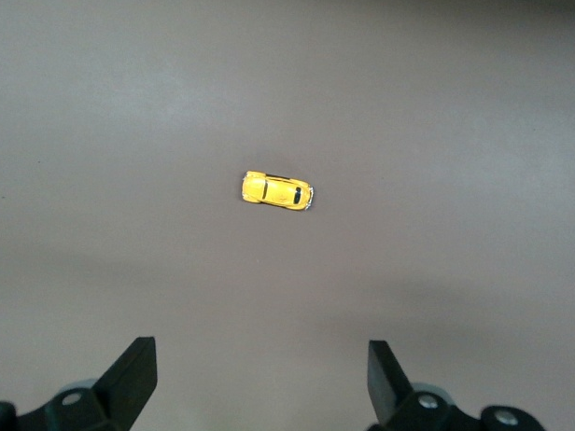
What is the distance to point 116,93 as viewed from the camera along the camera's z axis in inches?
22.34

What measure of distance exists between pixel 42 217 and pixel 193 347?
333mm

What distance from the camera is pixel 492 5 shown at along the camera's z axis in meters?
0.532

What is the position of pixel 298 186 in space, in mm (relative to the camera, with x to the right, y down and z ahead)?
(16, -44, 547)

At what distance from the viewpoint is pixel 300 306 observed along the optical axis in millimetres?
600

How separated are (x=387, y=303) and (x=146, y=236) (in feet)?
1.357

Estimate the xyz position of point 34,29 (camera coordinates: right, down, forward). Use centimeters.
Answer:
(-39.5, -29.0, 56.0)

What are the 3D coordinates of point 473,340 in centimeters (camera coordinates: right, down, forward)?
(31.1, 20.8, 59.6)

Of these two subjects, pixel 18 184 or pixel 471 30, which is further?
pixel 18 184

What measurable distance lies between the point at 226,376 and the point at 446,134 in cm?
53.9

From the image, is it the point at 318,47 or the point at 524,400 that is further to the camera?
the point at 524,400

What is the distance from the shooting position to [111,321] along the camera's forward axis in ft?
2.017

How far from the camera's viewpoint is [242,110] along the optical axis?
564mm

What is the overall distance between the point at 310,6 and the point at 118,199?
1.399 feet

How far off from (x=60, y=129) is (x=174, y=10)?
0.261 metres

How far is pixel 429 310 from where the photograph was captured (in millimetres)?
592

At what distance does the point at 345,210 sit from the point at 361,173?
64 mm

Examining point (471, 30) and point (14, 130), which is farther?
point (14, 130)

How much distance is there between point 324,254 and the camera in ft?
1.929

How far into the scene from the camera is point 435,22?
0.538m

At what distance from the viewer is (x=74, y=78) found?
567mm
